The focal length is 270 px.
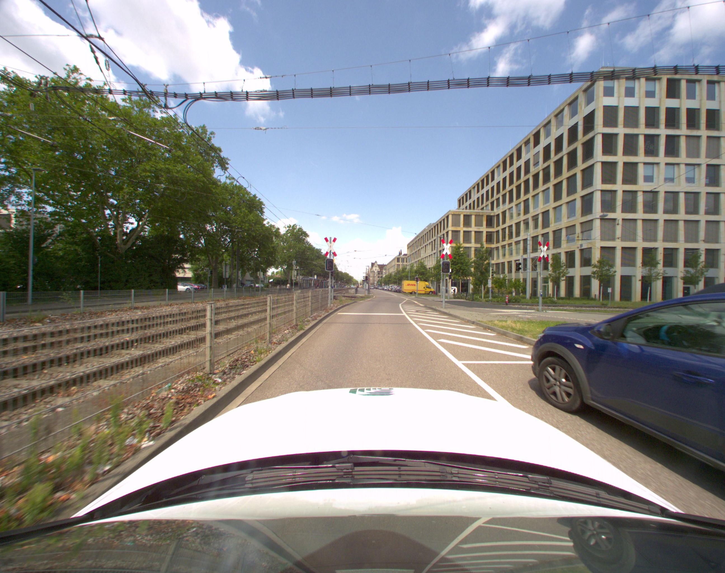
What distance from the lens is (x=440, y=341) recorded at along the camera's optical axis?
24.0 ft

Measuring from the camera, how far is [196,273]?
61.8m

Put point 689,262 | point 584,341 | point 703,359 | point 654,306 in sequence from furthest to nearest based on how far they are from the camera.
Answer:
point 689,262, point 584,341, point 654,306, point 703,359

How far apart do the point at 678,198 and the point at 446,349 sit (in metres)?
51.0

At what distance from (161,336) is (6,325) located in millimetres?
11442

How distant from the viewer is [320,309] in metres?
13.9

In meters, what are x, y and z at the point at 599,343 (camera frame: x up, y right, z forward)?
(-0.60, 2.42, 2.83)

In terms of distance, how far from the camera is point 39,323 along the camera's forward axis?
9.69 meters

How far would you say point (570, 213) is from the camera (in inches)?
1615

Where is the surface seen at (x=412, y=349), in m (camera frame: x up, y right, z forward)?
(-1.48, 1.03, 6.26)

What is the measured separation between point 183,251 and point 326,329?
3139 centimetres

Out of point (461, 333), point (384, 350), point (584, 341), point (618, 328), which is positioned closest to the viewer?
point (618, 328)

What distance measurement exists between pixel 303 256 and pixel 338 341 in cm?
7425

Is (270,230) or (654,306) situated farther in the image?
(270,230)

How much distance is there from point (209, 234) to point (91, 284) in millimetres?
13763

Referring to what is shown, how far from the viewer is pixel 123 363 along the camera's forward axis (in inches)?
101

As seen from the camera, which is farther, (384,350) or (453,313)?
(453,313)

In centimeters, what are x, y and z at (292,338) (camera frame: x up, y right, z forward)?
(-136, -194, 699)

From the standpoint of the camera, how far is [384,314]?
46.2 feet

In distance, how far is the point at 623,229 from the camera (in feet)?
118

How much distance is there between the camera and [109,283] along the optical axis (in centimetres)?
2539

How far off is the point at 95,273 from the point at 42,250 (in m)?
4.59
